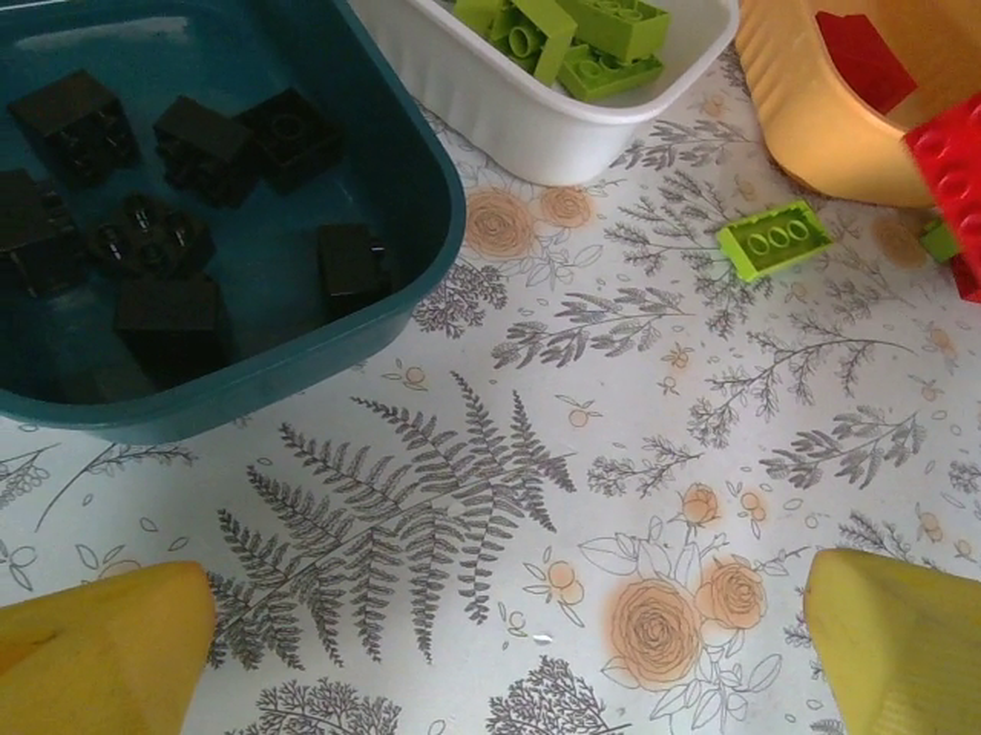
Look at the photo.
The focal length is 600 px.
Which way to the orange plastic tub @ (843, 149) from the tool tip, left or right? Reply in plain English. Right, I think.
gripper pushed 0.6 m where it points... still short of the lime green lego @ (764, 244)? no
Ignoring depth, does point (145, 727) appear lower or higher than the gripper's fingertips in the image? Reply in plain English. In the image, point (145, 727) appears lower than the gripper's fingertips.
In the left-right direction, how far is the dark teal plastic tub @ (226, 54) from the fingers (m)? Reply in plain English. That's 0.133 m left.
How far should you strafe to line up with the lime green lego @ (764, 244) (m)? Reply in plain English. 0.141 m right to line up with the lime green lego @ (764, 244).
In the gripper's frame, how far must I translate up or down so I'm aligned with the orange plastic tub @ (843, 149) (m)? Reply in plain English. The gripper's vertical error to the orange plastic tub @ (843, 149), expressed in its own frame, is 0.039 m up.
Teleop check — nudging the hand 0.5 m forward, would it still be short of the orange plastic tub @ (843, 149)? no
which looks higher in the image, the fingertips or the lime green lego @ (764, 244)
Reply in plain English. The lime green lego @ (764, 244) is higher in the image.
